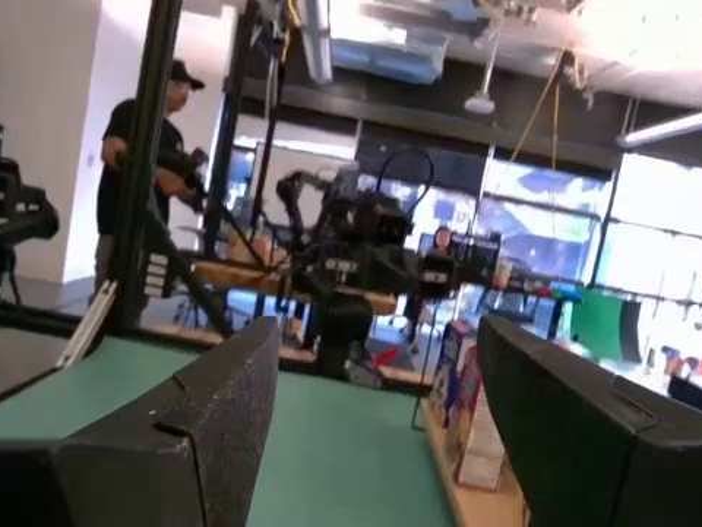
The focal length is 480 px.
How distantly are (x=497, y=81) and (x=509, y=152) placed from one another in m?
0.637

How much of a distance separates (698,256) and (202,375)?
4.938 meters

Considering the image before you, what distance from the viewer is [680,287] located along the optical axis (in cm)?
404.1

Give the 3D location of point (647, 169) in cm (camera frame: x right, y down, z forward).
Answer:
(254.6, -81.0, 407.2)

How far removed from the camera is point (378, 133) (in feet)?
13.688

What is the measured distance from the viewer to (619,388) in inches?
2.86

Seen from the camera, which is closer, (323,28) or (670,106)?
(323,28)

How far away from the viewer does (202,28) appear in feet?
11.424

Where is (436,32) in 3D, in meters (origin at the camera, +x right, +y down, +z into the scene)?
(0.659, -1.777, 3.645)

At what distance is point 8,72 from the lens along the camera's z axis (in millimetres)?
3431

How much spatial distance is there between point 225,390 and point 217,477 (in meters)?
0.012

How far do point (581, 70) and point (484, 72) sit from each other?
753mm

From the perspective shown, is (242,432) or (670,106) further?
(670,106)

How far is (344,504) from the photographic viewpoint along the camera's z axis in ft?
1.454

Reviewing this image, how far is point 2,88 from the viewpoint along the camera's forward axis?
343.5 cm

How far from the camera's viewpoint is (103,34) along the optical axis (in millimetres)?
3488

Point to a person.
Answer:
(179, 144)

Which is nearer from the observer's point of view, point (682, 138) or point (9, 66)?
point (9, 66)
